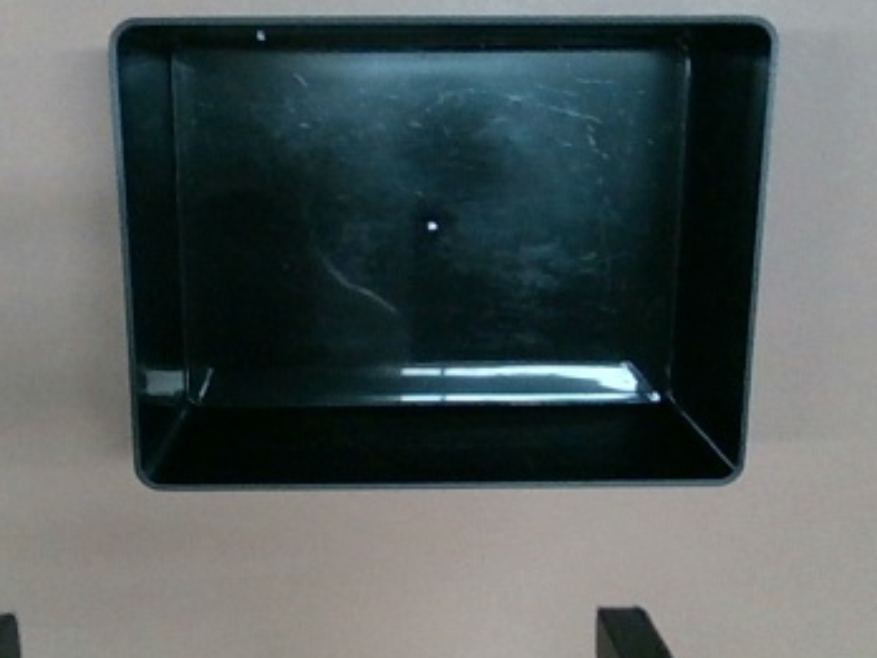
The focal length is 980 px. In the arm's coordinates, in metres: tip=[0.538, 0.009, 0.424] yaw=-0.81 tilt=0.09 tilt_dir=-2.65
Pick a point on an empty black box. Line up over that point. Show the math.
Empty black box: at (137, 268)
Spot straight below the gripper: (365, 226)
Gap right in the image ≈ -0.118 m
Gap up in the image ≈ -0.009 m
Image right, in the arm's axes = (cos(yaw), sin(yaw)) = (cos(-0.81), sin(-0.81)) = (0.689, -0.724)
Image up, in the arm's axes = (-sin(yaw), cos(yaw)) = (0.724, 0.689)
Move = gap right × image right + gap up × image up = -0.118 × (0.689, -0.724) + (-0.009) × (0.724, 0.689) = (-0.088, 0.079) m
New position = tip + move = (0.538, 0.009) + (-0.088, 0.079) = (0.450, 0.088) m
Distance to move = √((-0.088)² + 0.079²) = 0.118 m
Already lined up (within 0.02 m)? 0.118 ≥ 0.02, so no
